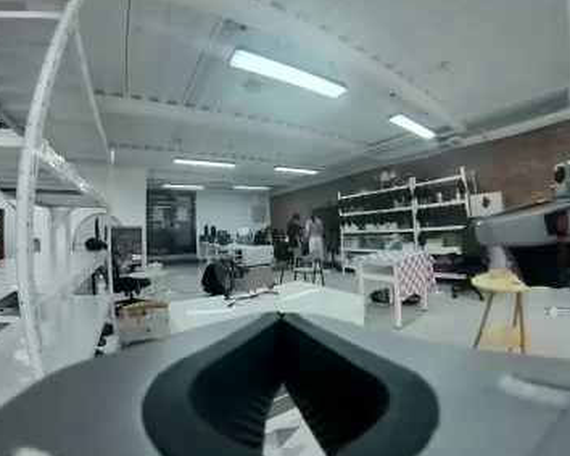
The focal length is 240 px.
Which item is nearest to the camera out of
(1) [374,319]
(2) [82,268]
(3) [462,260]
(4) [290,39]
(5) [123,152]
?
(2) [82,268]

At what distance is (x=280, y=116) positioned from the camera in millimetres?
3500

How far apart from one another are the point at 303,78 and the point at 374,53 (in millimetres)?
888

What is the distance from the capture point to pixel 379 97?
9.563ft

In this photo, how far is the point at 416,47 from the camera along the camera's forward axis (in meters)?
1.855

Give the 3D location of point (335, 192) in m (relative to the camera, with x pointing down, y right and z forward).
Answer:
(-0.793, 1.161, 5.393)

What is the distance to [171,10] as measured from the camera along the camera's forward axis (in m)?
1.317

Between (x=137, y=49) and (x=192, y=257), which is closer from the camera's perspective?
(x=137, y=49)

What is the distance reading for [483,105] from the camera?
296.1 cm

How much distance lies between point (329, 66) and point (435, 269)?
12.355ft

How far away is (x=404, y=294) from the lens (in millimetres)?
2595

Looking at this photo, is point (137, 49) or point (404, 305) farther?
point (404, 305)

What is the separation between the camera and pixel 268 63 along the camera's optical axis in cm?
168.1

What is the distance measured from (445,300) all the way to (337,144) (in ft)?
10.853

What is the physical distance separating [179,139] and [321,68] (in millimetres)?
2999

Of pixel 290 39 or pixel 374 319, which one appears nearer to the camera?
pixel 290 39

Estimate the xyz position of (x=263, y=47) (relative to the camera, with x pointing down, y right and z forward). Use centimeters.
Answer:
(-171.9, -20.3, 190.9)

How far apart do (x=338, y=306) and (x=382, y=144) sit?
4.772 meters

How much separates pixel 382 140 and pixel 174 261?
17.418 feet

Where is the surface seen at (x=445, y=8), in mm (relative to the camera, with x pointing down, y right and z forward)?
(-1779, 1392, 1305)

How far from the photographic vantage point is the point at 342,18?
1544 mm

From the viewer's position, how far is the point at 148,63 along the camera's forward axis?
6.336 feet

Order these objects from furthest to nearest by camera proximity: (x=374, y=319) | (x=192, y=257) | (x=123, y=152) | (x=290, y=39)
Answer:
(x=192, y=257) → (x=123, y=152) → (x=374, y=319) → (x=290, y=39)
